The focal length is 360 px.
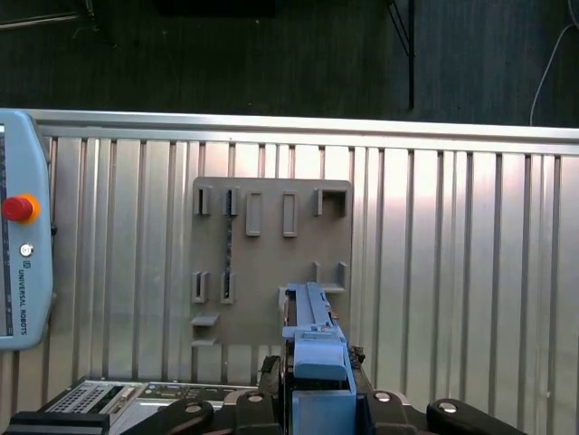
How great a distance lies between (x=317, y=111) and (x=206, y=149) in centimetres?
90.5

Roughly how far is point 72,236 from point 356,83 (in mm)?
1114

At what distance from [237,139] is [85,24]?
1048 millimetres

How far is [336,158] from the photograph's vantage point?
1.561ft

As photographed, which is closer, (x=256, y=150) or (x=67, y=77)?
(x=256, y=150)

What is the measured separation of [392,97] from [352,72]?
6.77 inches

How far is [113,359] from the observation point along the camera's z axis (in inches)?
18.52

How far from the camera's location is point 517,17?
1.312 meters

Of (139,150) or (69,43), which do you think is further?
(69,43)

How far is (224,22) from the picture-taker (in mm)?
1300

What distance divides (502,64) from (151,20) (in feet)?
4.275

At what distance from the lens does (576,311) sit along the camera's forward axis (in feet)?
1.562

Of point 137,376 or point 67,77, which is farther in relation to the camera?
point 67,77

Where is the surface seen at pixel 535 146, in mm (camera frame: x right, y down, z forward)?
(330, -101, 476)

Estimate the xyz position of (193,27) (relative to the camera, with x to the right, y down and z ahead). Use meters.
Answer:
(-0.354, -0.710, 1.300)

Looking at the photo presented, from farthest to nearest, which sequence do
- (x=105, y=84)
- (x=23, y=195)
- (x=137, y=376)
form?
(x=105, y=84)
(x=137, y=376)
(x=23, y=195)

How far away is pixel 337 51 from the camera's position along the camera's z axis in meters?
1.301

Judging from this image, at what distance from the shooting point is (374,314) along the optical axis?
1.558 ft

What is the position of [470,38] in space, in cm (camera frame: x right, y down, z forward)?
(66.9, -67.5, 130.6)

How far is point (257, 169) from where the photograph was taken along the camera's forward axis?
473 millimetres

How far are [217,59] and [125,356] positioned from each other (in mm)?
1133

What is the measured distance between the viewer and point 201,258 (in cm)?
46.5

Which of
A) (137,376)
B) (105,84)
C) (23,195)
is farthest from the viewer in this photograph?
(105,84)
